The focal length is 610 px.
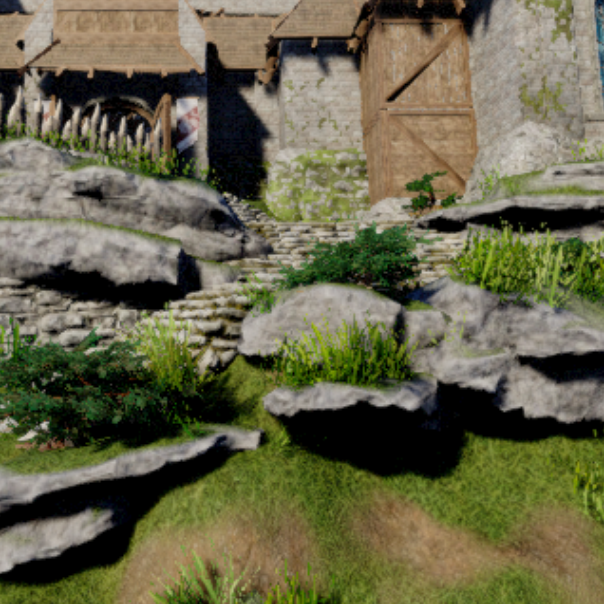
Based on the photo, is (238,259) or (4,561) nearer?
(4,561)

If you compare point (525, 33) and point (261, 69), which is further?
point (261, 69)

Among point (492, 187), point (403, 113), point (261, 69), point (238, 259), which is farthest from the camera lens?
point (261, 69)

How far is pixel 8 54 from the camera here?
2342cm

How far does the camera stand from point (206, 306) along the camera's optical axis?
11326mm

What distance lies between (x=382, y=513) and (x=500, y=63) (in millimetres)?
14669

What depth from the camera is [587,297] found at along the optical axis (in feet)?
27.6

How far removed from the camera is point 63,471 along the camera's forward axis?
624 cm

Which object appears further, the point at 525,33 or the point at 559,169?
the point at 525,33

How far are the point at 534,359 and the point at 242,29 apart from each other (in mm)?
22249

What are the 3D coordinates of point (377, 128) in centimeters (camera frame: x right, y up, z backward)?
(249, 583, -1970)

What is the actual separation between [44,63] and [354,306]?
1784 cm

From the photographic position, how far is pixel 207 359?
8.80m

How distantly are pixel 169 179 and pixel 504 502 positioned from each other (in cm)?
970

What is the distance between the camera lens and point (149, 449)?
21.7 ft

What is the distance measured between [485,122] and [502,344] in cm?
1283

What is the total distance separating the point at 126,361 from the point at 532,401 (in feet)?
16.6

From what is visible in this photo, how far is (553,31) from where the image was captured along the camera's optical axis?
16109 millimetres

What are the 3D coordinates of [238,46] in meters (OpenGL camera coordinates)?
(-2.71, 10.91, -24.72)

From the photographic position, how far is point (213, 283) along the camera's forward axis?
44.3 ft

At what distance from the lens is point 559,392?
8.17 metres

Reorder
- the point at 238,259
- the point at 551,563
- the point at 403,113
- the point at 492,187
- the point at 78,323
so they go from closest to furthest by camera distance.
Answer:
the point at 551,563, the point at 78,323, the point at 238,259, the point at 492,187, the point at 403,113

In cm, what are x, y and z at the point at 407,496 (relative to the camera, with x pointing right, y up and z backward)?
(124, -226, -754)
